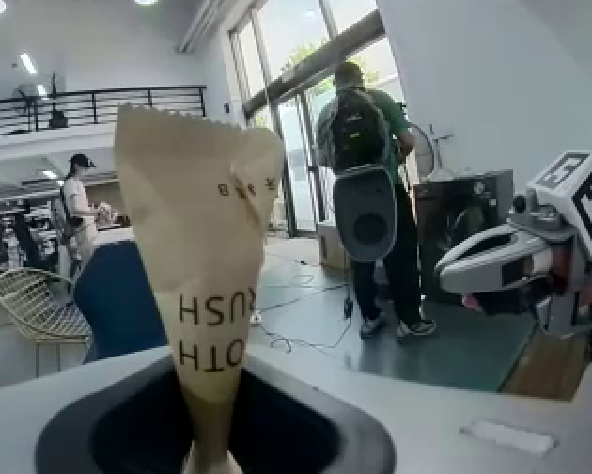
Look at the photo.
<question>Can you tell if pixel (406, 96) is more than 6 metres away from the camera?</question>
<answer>no</answer>
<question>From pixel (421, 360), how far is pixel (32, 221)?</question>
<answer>approximately 6.34 metres</answer>
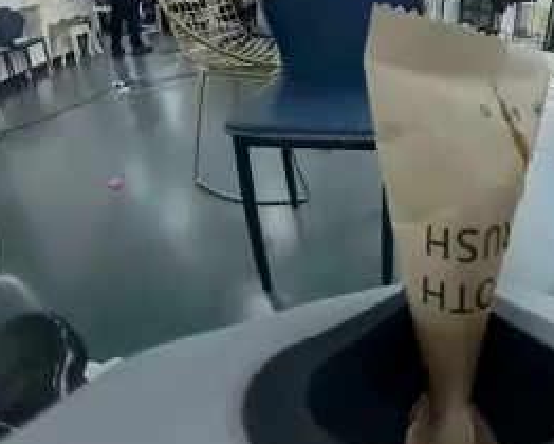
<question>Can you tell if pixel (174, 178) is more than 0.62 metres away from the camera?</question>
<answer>yes</answer>
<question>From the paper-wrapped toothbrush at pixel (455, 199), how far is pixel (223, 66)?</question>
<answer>approximately 1.01 metres</answer>
